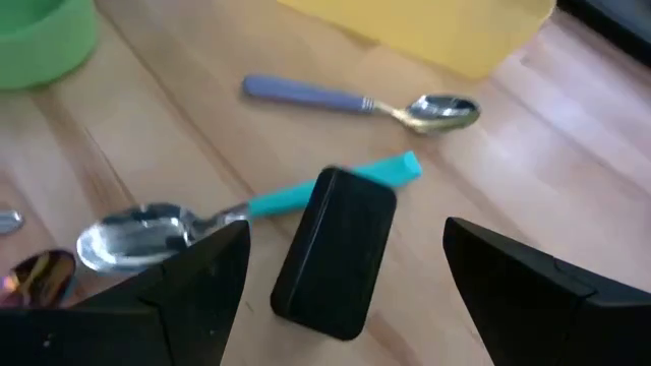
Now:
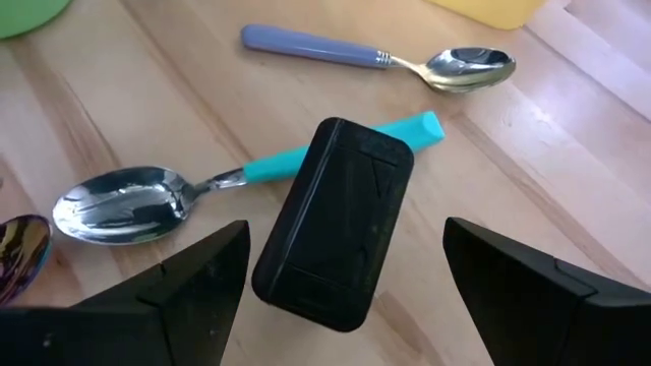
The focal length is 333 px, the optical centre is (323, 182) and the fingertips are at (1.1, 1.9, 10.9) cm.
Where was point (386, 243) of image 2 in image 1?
[376, 268]
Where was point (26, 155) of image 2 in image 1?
[48, 194]
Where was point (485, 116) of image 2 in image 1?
[456, 154]
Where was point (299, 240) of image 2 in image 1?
[308, 267]
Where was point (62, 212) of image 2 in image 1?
[87, 247]
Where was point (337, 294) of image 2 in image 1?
[340, 310]
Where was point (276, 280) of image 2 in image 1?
[290, 300]
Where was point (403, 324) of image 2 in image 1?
[392, 341]
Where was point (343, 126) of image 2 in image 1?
[339, 175]
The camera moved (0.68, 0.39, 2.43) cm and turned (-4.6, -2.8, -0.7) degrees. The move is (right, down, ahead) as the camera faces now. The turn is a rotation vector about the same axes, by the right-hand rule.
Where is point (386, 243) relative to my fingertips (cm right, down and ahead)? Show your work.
Same point in image 1: (376, 268)
Lens distortion: small
Without the rotation = (376, 268) rotated by (4.6, 2.8, 0.7) degrees = (391, 241)
Shift in x = 391 − 386 = 5 px, too small to triangulate
Depth by eye ≈ 9.9 cm
Right of the camera = (x − centre x) × depth ÷ focal length = (386 − 323) × 9.9 ÷ 333 = 1.9 cm
Down from the camera = (y − centre y) × depth ÷ focal length = (243 − 182) × 9.9 ÷ 333 = 1.8 cm
From the fingertips = (right, down, depth) − fingertips = (1.9, 1.8, 9.9) − (1.1, 1.9, 10.9) = (0.8, -0.1, -1.0) cm
Would the fingertips close on that exact spot? yes
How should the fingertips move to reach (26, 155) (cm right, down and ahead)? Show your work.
Same point in image 1: (48, 194)
Lens distortion: small
Without the rotation = (48, 194) rotated by (4.6, 2.8, 0.7) degrees = (74, 164)
Shift in x = 74 − 26 = 48 px
Pixels from centre = 74 − 323 = -249 px
Depth = (focal length × move right − pixels from centre × move ahead) ÷ shift = (333 × 0.68 − (-249) × 2.43) ÷ 48 = (226.44 − (-605.07)) ÷ 48 = 831.51 ÷ 48 = 17.3 cm
Right of the camera ≈ -15.6 cm
Down from the camera ≈ -1.4 cm
From the fingertips = (right, down, depth) − fingertips = (-15.6, -1.4, 17.3) − (1.1, 1.9, 10.9) = (-16.7, -3.3, 6.4) cm
Would the fingertips close on that exact spot? no
